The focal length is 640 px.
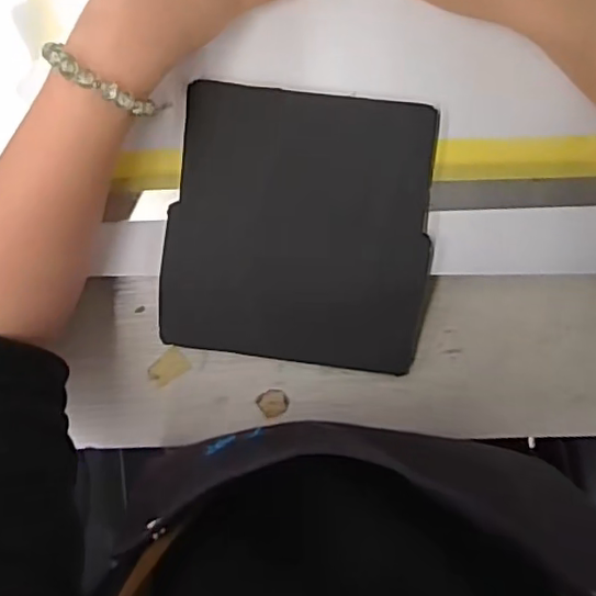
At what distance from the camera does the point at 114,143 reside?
327 millimetres

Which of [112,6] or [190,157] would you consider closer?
[112,6]

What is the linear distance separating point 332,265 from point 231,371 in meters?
0.095

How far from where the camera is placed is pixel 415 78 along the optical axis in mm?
354

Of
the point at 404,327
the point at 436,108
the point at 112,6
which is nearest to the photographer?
the point at 112,6

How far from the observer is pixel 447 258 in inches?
15.11

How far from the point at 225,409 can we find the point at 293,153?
0.170m

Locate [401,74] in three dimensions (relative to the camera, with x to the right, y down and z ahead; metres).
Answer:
(0.059, -0.129, 0.355)

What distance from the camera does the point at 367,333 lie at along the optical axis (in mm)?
402

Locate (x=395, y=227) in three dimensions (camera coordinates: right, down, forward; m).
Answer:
(0.058, -0.043, 0.381)

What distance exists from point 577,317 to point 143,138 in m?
0.286

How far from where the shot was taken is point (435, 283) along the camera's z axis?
1.326 ft

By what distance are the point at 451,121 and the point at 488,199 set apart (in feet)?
0.168

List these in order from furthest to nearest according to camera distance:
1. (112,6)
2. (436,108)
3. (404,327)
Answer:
(404,327) > (436,108) > (112,6)

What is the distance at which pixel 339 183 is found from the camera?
38.3 centimetres

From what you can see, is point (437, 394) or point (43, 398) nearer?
point (43, 398)

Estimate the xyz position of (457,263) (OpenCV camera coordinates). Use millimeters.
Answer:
(95, -22, 385)

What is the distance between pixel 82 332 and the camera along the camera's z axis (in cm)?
41.4

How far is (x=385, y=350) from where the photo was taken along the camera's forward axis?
1.320ft

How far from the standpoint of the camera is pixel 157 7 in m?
0.303

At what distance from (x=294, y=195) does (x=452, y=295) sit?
0.116 metres

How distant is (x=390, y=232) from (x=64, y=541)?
23.6cm
